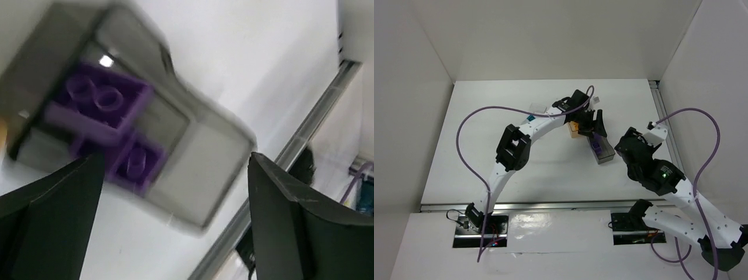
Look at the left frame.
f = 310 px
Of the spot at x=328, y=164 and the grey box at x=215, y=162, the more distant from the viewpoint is the spot at x=328, y=164.
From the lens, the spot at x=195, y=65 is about 25.2 cm away.
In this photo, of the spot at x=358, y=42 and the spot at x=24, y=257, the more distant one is the spot at x=358, y=42.
